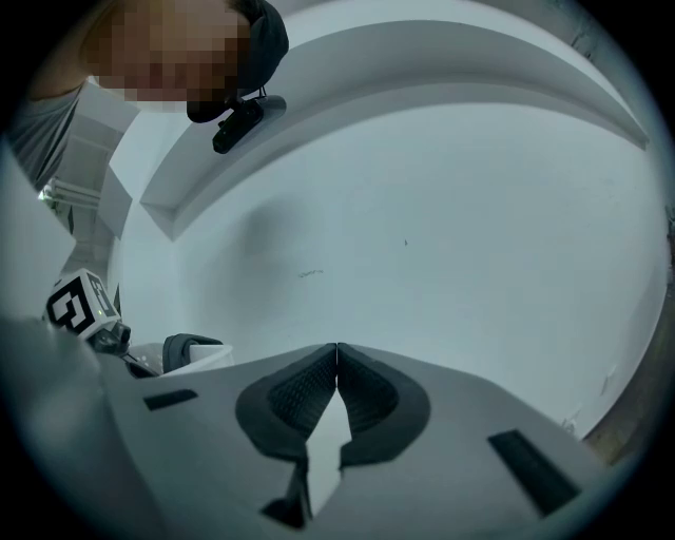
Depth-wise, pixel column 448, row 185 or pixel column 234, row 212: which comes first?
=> Pixel column 448, row 185
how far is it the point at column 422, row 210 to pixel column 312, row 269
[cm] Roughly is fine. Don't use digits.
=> Twenty-one centimetres
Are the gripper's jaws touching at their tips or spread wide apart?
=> The jaws are touching at their tips.
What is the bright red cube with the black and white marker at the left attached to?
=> The cube with the marker is white rather than red, and it is attached to a dark mount.
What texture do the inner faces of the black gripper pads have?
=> They have a fine, bumpy grid-like texture.
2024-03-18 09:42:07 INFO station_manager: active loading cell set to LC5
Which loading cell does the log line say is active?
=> The active loading cell is LC5.
